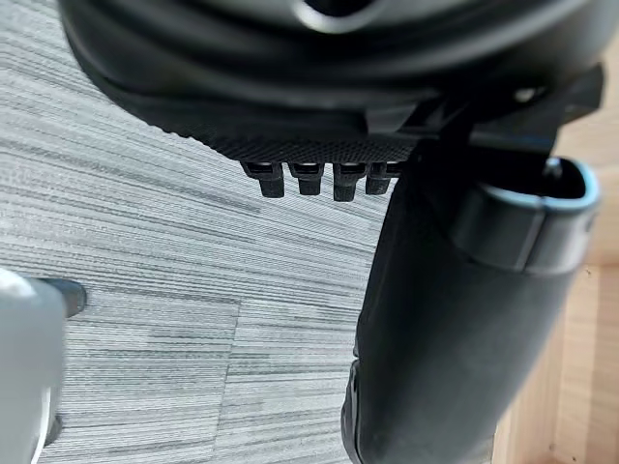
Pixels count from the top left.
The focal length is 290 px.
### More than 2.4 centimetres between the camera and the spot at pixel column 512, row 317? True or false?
true

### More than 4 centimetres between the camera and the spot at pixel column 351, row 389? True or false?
true

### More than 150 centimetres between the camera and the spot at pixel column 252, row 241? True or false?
false

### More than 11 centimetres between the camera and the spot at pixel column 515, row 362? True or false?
false

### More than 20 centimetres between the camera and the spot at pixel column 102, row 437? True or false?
true

